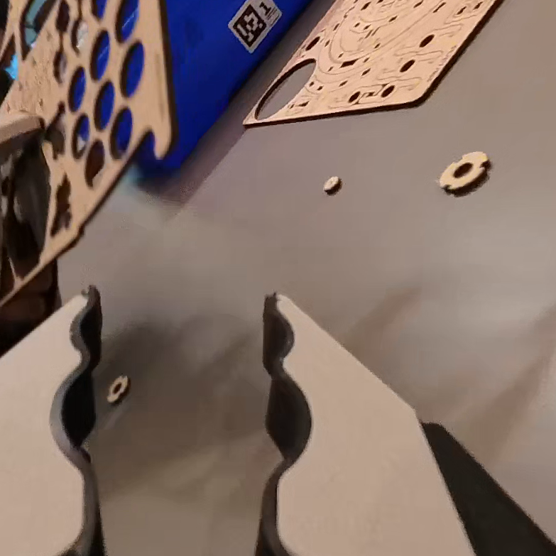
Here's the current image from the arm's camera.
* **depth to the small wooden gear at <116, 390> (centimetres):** 31
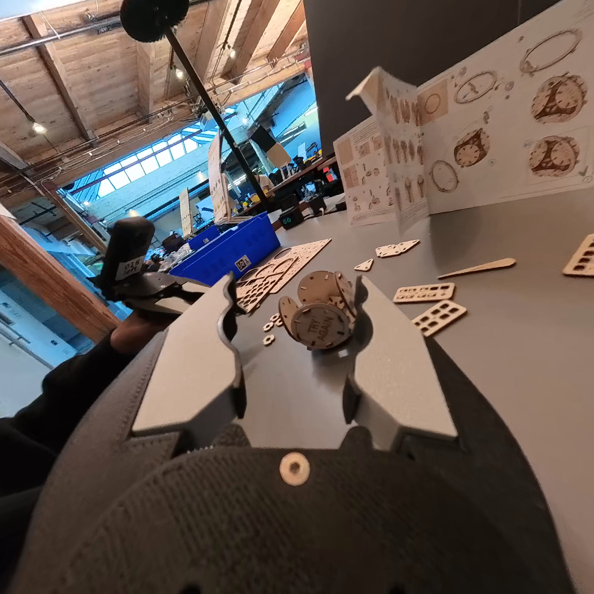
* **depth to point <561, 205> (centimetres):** 25
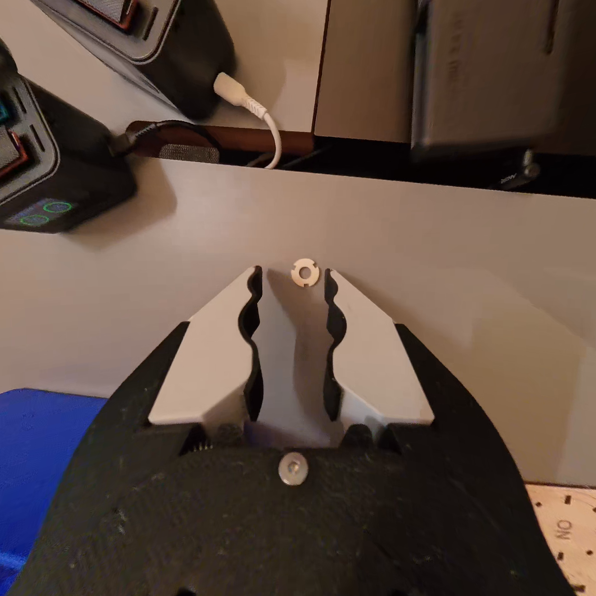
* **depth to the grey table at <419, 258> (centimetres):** 15
